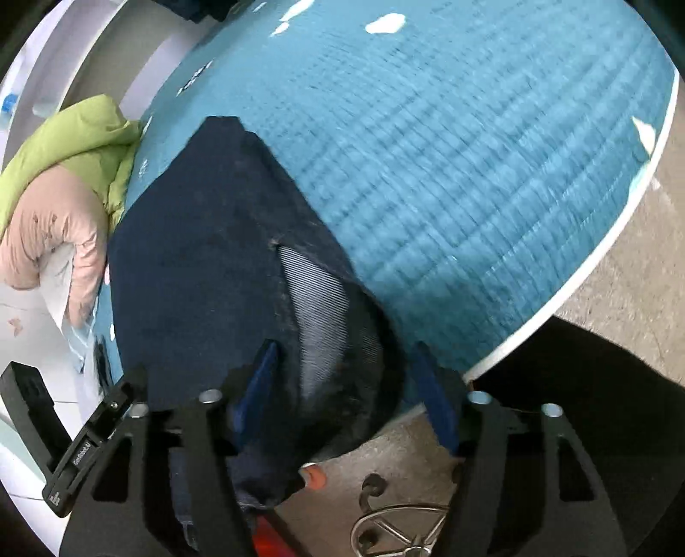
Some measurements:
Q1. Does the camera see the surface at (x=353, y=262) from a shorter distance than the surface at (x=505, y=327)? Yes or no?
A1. no

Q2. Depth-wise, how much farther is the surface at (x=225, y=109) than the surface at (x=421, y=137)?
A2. Roughly 13.2 cm farther from the camera.

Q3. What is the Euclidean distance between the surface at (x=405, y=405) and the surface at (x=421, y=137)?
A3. Roughly 15.8 cm.

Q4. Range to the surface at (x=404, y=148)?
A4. Approximately 14.8 cm.

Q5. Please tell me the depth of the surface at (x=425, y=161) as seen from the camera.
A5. Roughly 14.0 cm.

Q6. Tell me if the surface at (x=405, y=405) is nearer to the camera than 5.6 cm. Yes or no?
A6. no

